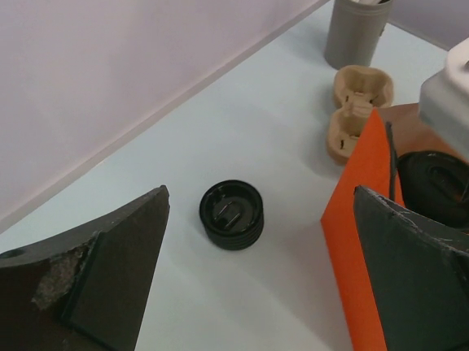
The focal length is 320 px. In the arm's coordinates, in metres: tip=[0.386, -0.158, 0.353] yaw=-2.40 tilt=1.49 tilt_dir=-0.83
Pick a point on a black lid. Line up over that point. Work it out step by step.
Black lid: pixel (230, 208)
Spot straight below the gripper: (268, 314)
Offset right in the image: about -0.053 m
Offset up in the image: about 0.134 m
Image right, in the arm's axes = (cos(yaw), sin(yaw)) = (cos(-2.40), sin(-2.40)) = (-0.737, -0.675)
Image up, in the arm's axes = (-sin(yaw), cos(yaw)) = (0.675, -0.737)
Move = offset right * image right + offset up * image up = -0.053 * (-0.737, -0.675) + 0.134 * (0.675, -0.737) = (0.130, -0.063) m
Target = tip + move = (0.386, -0.158) + (0.130, -0.063) = (0.516, -0.221) m
Distance to move = sqrt(0.130^2 + (-0.063)^2) = 0.144 m
Lined up already (within 0.02 m)? 0.144 >= 0.02, so no
